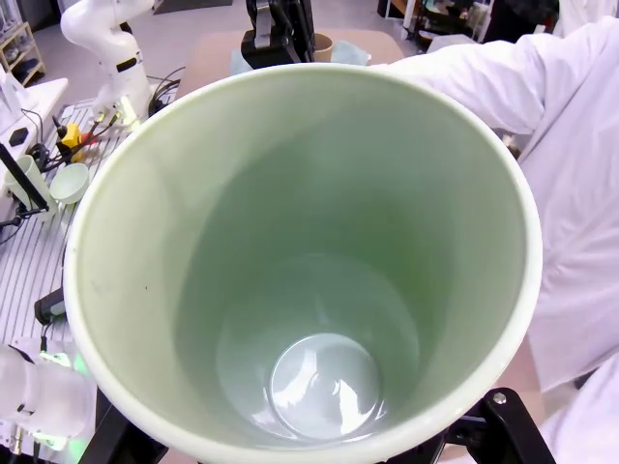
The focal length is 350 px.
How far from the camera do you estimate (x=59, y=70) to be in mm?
2421

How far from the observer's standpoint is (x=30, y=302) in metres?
0.576

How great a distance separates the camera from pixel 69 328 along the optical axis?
560 millimetres

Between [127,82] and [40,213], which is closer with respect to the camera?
[40,213]

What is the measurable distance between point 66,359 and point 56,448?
174mm

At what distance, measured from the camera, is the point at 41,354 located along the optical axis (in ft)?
1.451

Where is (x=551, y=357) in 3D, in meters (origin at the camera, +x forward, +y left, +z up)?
(0.405, -0.344, -0.170)

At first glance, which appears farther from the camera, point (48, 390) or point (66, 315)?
point (66, 315)

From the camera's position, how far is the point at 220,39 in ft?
2.865

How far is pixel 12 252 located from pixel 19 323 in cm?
20.4

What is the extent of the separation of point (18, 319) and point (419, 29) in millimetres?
3301

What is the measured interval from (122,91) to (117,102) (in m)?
0.037

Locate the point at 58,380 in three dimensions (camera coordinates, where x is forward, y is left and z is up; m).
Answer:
(0.428, 0.414, -0.228)

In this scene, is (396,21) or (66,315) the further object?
(396,21)

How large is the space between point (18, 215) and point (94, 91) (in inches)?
84.52

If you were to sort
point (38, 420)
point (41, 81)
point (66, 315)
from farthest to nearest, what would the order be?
1. point (41, 81)
2. point (66, 315)
3. point (38, 420)

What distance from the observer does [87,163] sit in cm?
78.7

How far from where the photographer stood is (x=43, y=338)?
49.0cm

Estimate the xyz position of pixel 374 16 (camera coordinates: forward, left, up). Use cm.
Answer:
(302.2, -61.8, 226.1)

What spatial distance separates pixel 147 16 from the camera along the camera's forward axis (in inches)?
116.29

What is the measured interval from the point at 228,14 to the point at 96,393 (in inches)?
138.22

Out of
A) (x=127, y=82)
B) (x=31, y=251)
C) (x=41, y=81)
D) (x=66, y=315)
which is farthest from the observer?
(x=41, y=81)

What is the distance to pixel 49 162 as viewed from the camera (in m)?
0.737
